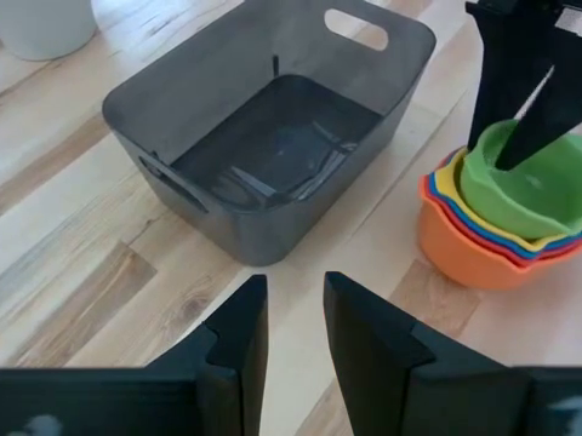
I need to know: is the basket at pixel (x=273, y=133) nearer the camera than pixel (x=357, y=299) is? no
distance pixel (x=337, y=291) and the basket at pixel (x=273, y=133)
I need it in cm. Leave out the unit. 24.8
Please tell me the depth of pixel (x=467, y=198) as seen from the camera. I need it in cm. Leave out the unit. 22.4
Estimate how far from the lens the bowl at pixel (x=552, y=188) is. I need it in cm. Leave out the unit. 23.2
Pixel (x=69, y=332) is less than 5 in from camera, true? no
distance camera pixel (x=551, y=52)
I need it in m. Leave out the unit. 0.186
